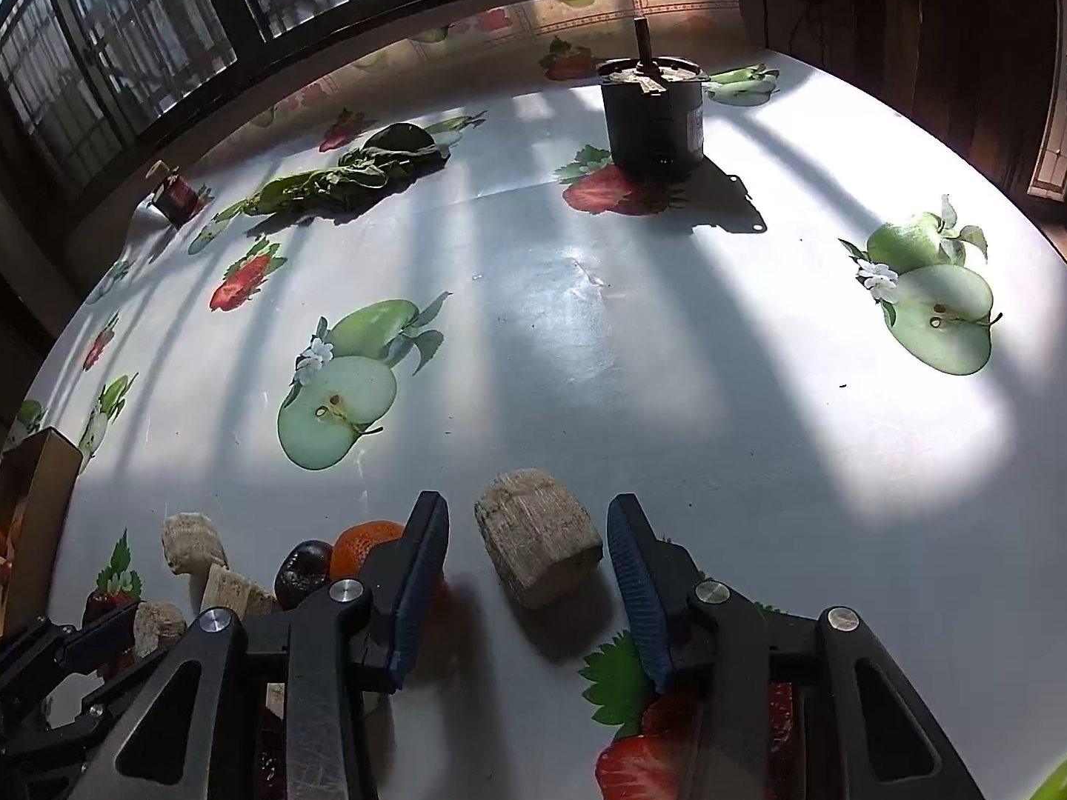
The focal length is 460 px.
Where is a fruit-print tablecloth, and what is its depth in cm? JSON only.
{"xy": [679, 350], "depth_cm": 15.6}
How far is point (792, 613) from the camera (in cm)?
9.5
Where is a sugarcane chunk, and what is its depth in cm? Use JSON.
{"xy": [538, 544], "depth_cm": 10.3}
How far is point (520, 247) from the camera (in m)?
0.213
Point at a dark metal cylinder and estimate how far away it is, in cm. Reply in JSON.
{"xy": [653, 111], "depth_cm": 19.8}
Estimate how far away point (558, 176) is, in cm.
24.8
